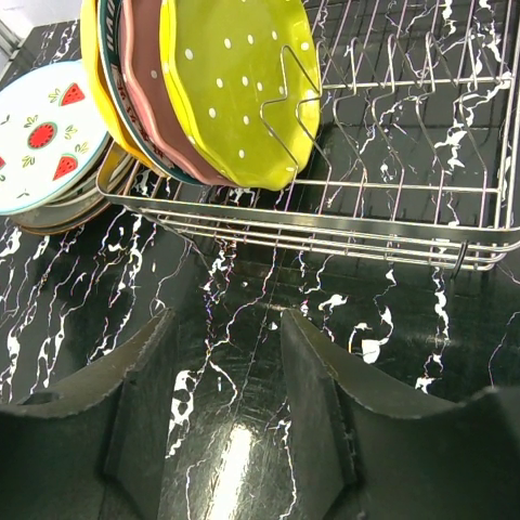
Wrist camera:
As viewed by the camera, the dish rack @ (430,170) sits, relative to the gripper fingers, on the right.
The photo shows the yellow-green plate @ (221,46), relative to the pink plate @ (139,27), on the right.
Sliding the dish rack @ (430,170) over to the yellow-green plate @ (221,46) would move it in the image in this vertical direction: up.
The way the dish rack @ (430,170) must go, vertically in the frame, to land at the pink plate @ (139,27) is up.
